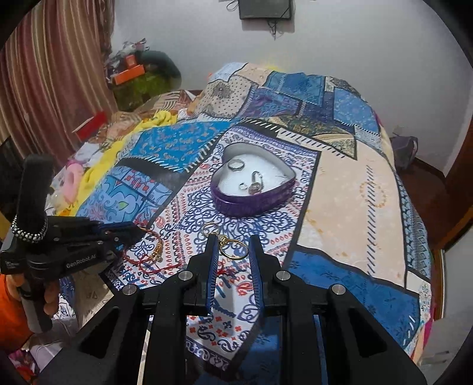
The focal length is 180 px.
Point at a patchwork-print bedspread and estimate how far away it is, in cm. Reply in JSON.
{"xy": [348, 226], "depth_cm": 19.3}
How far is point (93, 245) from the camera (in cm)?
12.9
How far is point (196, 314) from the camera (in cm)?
6.5
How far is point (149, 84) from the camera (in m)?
1.346
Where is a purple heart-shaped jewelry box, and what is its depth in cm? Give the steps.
Location: (235, 206)
Endpoints: (217, 169), (286, 200)
Apparent size = √((286 − 217)² + (200 − 169)²) = 76 px
Real size ≈ 9.0 cm
Distance = focal length × real size ÷ apparent size = 180 × 9.0 ÷ 76 = 21.3 cm
